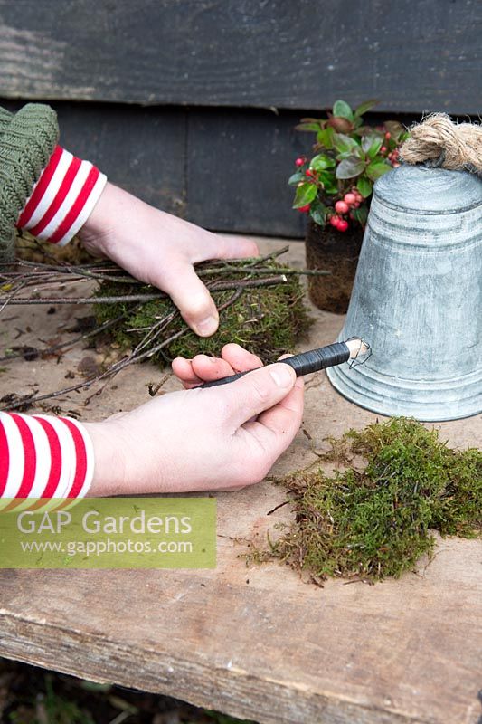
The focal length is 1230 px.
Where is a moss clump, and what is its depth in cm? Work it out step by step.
Position in the image: (238, 319)
Opposite edges: (99, 321), (310, 318)
Size in the image = sqrt((310 - 99)^2 + (321 - 318)^2) = 211 px
True size: about 18.7 cm
Distance = focal length * true size / size in the image = 1230 * 18.7 / 211 = 109.0 cm
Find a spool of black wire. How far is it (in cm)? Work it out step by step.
Position in the image: (310, 359)
Opposite edges: (196, 388), (368, 347)
Size in the image = sqrt((368 - 196)^2 + (388 - 347)^2) = 177 px
True size: about 14.2 cm
Distance = focal length * true size / size in the image = 1230 * 14.2 / 177 = 98.7 cm
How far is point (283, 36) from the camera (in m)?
1.247
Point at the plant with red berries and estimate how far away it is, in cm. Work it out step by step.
Position in the image: (344, 165)
Opposite edges: (315, 222), (375, 101)
Size in the image = sqrt((375 - 315)^2 + (222 - 101)^2) = 135 px
True size: about 12.3 cm
Distance = focal length * true size / size in the image = 1230 * 12.3 / 135 = 112.1 cm
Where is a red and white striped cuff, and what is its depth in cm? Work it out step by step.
Position in the image: (61, 198)
Opposite edges: (37, 238), (85, 161)
Size in the image = sqrt((85 - 37)^2 + (238 - 161)^2) = 91 px
True size: about 8.1 cm
Distance = focal length * true size / size in the image = 1230 * 8.1 / 91 = 109.5 cm
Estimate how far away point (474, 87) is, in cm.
120.3
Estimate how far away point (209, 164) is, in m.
1.376
